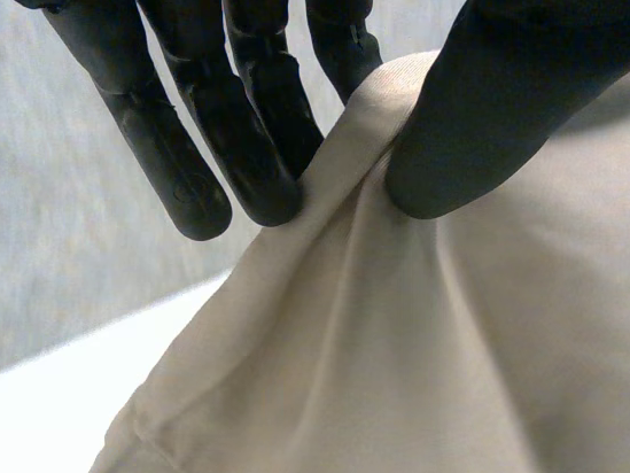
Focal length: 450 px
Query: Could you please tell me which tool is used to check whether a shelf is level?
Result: A spirit level
Query: how far away is the point near [10, 446] from the spot at pixel [173, 316]
Use cm. Roughly is fine. Tell me briefly.
Result: roughly 21cm
Query: Tell me the distance between the camera and the spot at pixel [110, 340]. Use cm. Roughly is fine. Tell me briefly.
Result: Around 55cm.
Query: So how far away from us is the point near [10, 446] in this picture? Use cm. Roughly is fine. Tell me briefly.
Result: 41cm from the camera.
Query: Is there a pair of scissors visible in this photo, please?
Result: No, there are no scissors visible in the photo.
Query: Please give distance of the spot at pixel [148, 152] from the spot at pixel [278, 209]. Use cm. Roughly is fine. Tell me briefly.
Result: 4cm or so.
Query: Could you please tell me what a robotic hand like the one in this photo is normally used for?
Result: It is normally used for grasping and handling objects.
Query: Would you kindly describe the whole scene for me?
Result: A black robotic hand reaches in from the top of the view, with its fingers and thumb at the edge of a piece of beige material. The material hangs in soft folds across the lower and right parts of the picture. Behind it are a grey surface and a bright white area.
